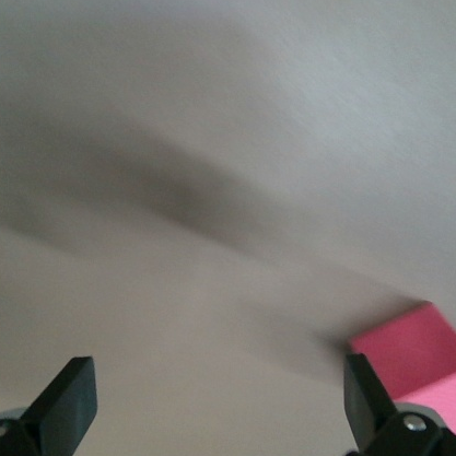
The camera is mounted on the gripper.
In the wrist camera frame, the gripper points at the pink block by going down.
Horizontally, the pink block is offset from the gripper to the right.
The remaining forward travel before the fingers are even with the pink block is 7.5 centimeters.
